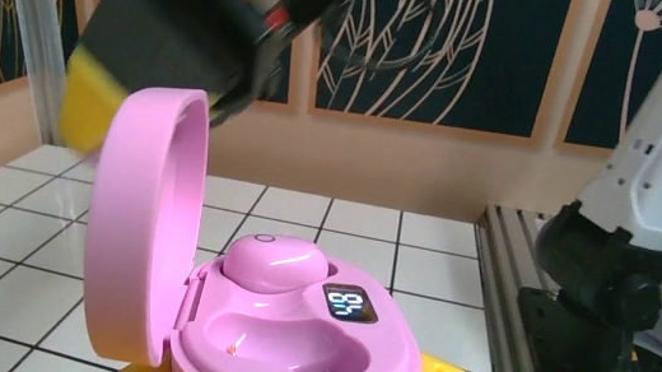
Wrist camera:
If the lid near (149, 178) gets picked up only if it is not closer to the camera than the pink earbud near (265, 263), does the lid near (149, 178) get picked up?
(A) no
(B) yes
A
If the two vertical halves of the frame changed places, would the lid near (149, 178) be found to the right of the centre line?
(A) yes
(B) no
A
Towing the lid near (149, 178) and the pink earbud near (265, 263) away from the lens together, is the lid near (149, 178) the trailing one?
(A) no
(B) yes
B
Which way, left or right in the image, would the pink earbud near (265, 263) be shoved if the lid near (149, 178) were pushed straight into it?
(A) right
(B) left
A
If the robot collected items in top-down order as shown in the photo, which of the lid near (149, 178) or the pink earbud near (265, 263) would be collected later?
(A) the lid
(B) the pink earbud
B
